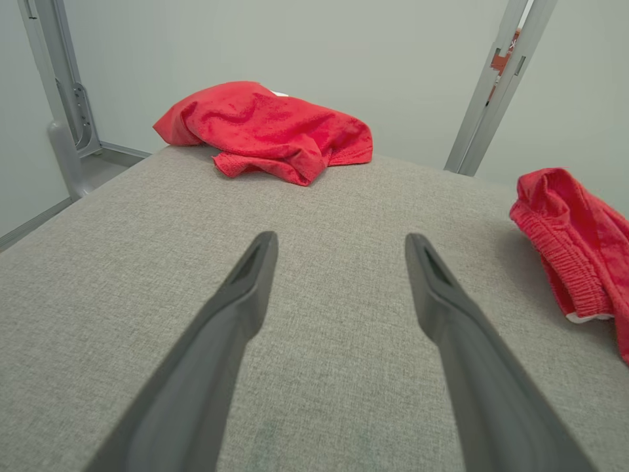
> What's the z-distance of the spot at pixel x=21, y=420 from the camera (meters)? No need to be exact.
0.16 m
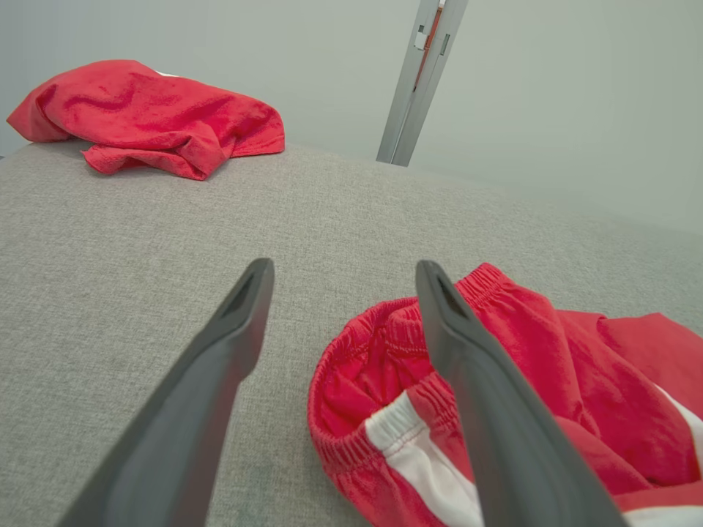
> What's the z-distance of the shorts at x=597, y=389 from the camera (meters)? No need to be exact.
0.19 m
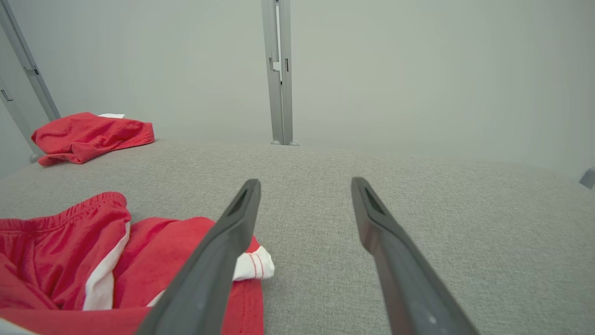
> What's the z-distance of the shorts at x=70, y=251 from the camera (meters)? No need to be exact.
0.19 m
